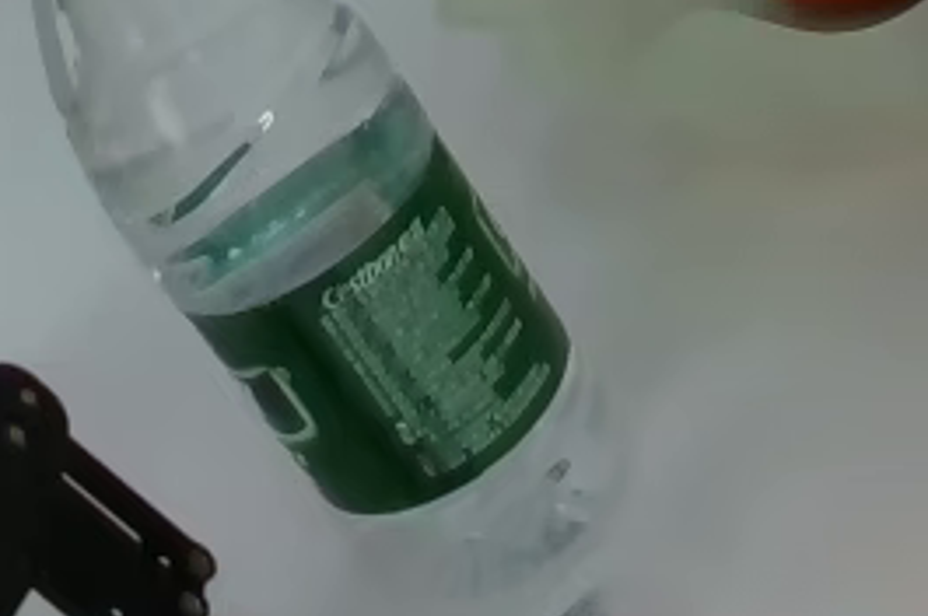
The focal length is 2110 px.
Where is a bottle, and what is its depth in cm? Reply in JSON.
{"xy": [250, 134], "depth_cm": 37.3}
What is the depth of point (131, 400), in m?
0.561
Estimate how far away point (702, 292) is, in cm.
45.7
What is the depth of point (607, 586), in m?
0.396
